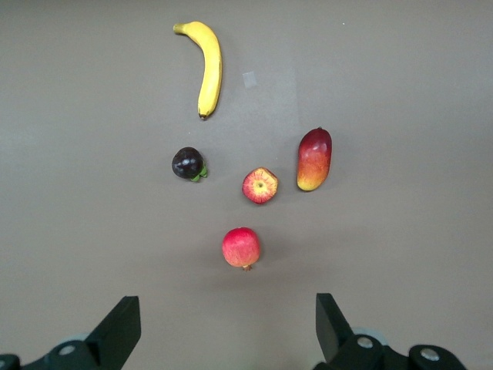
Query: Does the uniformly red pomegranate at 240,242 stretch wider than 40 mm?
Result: yes
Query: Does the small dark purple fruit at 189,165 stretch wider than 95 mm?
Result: no
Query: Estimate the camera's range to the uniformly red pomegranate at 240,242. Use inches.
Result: approximately 22.5 in
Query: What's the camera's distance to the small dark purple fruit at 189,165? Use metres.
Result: approximately 0.570 m
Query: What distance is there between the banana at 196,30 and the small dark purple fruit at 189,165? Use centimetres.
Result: approximately 26.1 cm
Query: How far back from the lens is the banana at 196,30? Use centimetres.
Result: approximately 57.2 cm
